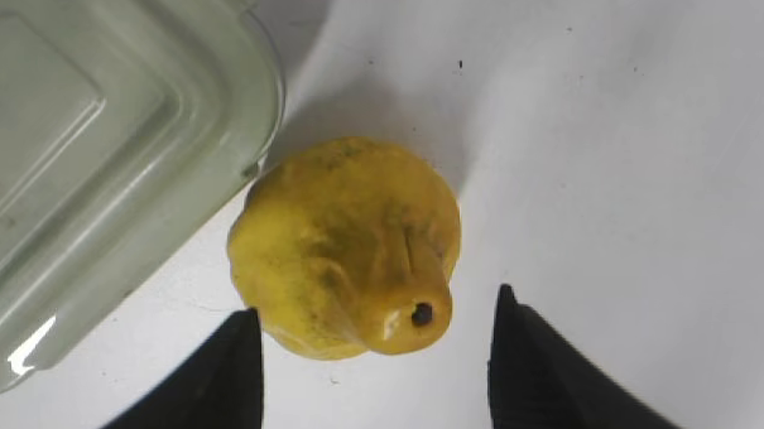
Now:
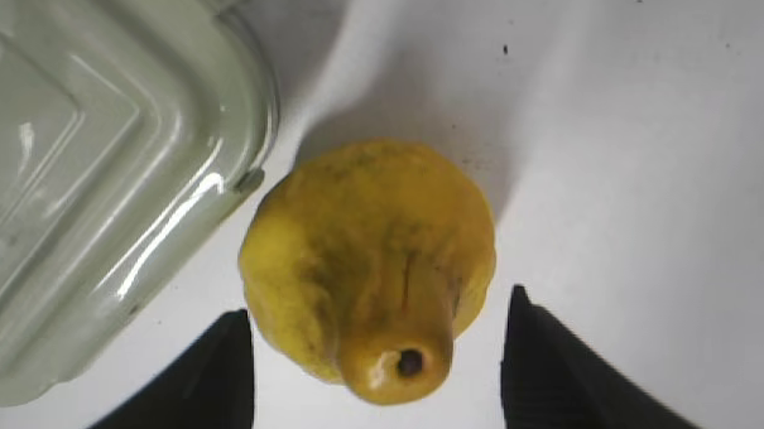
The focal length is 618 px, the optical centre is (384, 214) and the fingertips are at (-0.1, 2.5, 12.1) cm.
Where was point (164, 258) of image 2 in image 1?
[169, 239]
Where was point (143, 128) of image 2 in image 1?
[165, 113]
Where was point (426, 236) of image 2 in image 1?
[415, 215]
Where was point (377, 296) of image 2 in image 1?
[388, 262]
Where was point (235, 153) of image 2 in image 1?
[250, 139]
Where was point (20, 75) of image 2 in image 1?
[45, 60]
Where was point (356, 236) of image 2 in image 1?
[356, 216]
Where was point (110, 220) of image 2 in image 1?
[120, 201]
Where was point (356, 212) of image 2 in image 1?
[353, 196]
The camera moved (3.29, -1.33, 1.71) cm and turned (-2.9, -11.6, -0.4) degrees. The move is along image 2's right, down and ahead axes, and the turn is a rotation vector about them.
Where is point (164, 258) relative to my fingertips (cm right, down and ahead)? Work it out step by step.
In image 1: (169, 239)
Lens distortion: small
Without the rotation = (169, 239) rotated by (2.9, 11.6, 0.4) degrees = (302, 206)
Shift in x = 302 − 164 = 138 px
Pixels from centre = 302 − 384 = -82 px
Depth = (focal length × move right − pixels from centre × move ahead) / shift = (618 × 3.29 − (-82) × 1.71) / 138 = (2033.22 − (-140.22)) / 138 = 2173.44 / 138 = 15.7 cm
Right of the camera = (x − centre x) × depth / focal length = (164 − 384) × 15.7 / 618 = -5.6 cm
Down from the camera = (y − centre y) × depth / focal length = (258 − 214) × 15.7 / 618 = 1.1 cm
From the fingertips = (right, down, depth) − fingertips = (-5.6, 1.1, 15.7) − (-0.1, 2.5, 12.1) = (-5.5, -1.4, 3.6) cm
Between the fingers? no
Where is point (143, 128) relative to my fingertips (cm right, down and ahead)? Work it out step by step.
In image 1: (165, 113)
Lens distortion: small
Without the rotation = (165, 113) rotated by (2.9, 11.6, 0.4) degrees = (298, 85)
Shift in x = 298 − 143 = 155 px
Pixels from centre = 298 − 384 = -86 px
Depth = (focal length × move right − pixels from centre × move ahead) / shift = (618 × 3.29 − (-86) × 1.71) / 155 = (2033.22 − (-147.06)) / 155 = 2180.28 / 155 = 14.1 cm
Right of the camera = (x − centre x) × depth / focal length = (143 − 384) × 14.1 / 618 = -5.5 cm
Down from the camera = (y − centre y) × depth / focal length = (128 − 214) × 14.1 / 618 = -2.0 cm
From the fingertips = (right, down, depth) − fingertips = (-5.5, -2.0, 14.1) − (-0.1, 2.5, 12.1) = (-5.4, -4.5, 2.0) cm
Between the fingers? no
